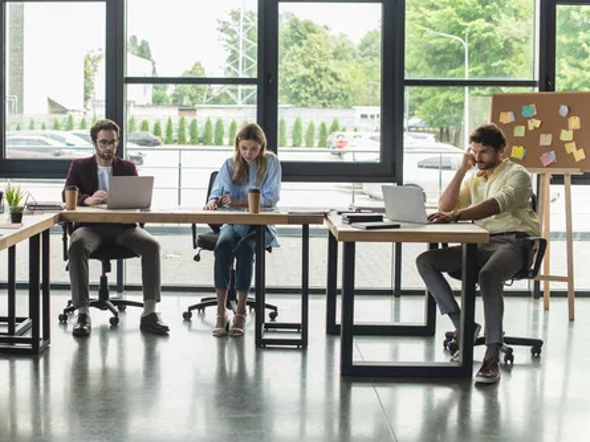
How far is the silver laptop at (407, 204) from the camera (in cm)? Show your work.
Edges: (384, 204), (425, 204)
Real span ≈ 20.8 cm
Apparent span = 425 - 384 = 41 px
Focal length ≈ 930 px
Depth = focal length × real span / apparent span = 930 × 20.8 / 41 = 471.8 cm
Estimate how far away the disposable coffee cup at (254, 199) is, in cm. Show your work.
Edges: (254, 188), (254, 213)
Real span ≈ 13.5 cm
Apparent span = 213 - 188 = 25 px
Depth = focal length × real span / apparent span = 930 × 13.5 / 25 = 502.2 cm
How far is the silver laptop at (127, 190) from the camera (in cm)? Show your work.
Edges: (108, 192), (152, 192)
Real span ≈ 25.1 cm
Apparent span = 152 - 108 = 44 px
Depth = focal length × real span / apparent span = 930 × 25.1 / 44 = 530.5 cm
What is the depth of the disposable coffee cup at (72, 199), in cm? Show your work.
Edges: (71, 185), (71, 210)
Real span ≈ 14.0 cm
Apparent span = 210 - 185 = 25 px
Depth = focal length × real span / apparent span = 930 × 14.0 / 25 = 520.8 cm
